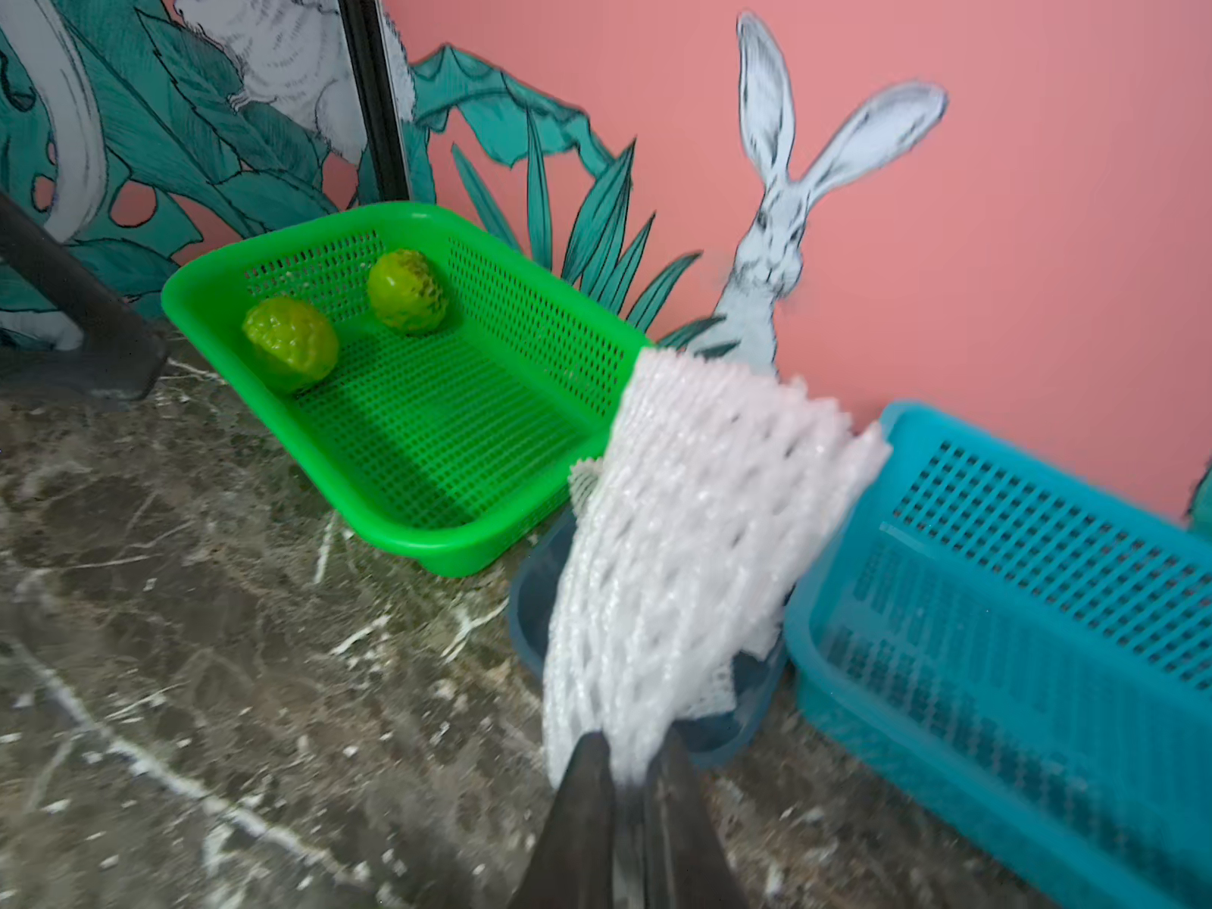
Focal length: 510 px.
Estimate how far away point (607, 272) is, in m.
0.587
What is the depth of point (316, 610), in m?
0.353
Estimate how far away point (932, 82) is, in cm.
34.7
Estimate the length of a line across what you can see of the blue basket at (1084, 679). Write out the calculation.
True span ≈ 24.7 cm
Opposite edges: (1015, 870), (1181, 530)
Apparent span = √((1181 - 1015)² + (870 - 530)²) = 378 px
